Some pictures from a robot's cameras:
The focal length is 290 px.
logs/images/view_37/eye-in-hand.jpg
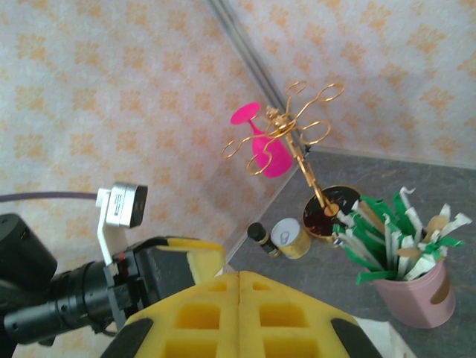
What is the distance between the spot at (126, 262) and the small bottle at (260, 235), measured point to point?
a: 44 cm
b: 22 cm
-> a: 44 cm
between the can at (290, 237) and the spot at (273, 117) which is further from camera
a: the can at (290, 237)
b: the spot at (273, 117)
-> a: the can at (290, 237)
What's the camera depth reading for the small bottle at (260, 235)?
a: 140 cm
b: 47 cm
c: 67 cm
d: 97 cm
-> c: 67 cm
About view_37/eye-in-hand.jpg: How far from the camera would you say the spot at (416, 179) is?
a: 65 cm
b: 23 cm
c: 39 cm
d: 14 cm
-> a: 65 cm
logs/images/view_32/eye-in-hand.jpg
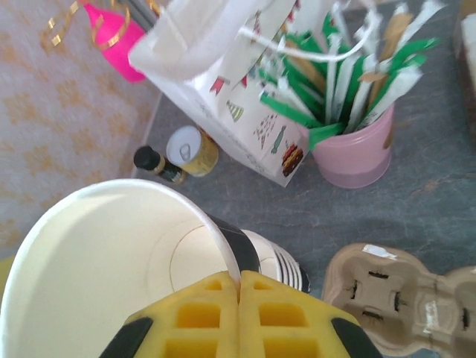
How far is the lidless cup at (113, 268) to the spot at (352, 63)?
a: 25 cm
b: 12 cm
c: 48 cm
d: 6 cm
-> a: 25 cm
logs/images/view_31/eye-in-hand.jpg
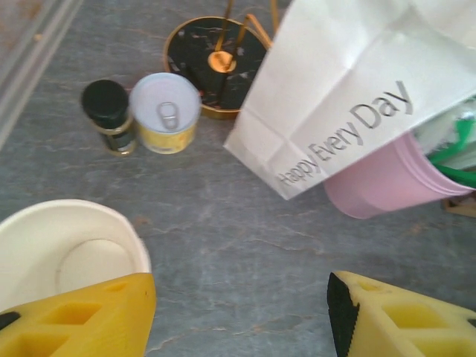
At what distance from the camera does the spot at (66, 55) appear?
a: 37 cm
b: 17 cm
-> a: 37 cm
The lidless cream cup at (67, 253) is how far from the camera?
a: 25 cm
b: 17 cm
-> a: 25 cm
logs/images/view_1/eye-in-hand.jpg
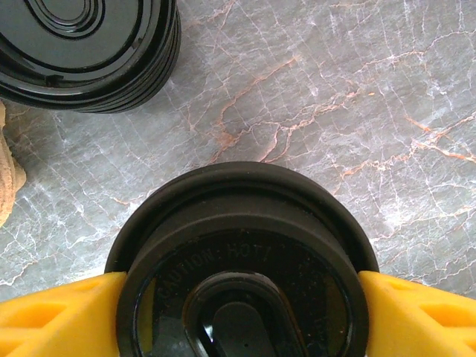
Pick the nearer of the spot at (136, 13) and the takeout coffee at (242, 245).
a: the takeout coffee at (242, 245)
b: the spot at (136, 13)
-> a: the takeout coffee at (242, 245)
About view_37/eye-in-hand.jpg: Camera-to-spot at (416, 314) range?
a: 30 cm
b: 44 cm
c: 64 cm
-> b: 44 cm
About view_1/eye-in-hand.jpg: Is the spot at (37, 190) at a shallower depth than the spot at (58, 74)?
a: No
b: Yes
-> a: No
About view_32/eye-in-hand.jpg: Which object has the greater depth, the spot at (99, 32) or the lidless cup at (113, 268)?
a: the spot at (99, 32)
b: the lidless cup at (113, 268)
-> a: the spot at (99, 32)
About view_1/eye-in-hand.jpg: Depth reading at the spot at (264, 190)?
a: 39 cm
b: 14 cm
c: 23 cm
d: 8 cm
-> d: 8 cm
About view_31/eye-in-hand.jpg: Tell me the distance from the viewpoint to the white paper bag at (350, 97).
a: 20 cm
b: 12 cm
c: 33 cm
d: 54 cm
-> a: 20 cm
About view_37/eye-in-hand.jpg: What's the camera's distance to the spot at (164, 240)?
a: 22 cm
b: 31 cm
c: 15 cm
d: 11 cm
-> b: 31 cm
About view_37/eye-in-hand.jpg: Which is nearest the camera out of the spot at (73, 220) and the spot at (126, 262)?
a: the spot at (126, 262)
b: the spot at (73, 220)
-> a: the spot at (126, 262)
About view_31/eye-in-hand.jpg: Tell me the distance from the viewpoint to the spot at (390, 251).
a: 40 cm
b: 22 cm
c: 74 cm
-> a: 40 cm
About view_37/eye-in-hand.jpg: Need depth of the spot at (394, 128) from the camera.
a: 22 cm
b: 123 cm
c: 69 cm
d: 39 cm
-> c: 69 cm
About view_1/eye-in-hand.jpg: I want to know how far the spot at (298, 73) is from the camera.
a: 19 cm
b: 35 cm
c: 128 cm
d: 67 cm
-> a: 19 cm
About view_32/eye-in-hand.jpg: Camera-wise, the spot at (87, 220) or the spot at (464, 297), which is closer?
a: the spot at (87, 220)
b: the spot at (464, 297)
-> a: the spot at (87, 220)
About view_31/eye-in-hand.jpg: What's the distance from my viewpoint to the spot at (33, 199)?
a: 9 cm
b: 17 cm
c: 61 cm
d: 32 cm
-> d: 32 cm
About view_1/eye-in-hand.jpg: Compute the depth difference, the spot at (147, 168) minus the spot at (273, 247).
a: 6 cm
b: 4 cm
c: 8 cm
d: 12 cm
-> d: 12 cm
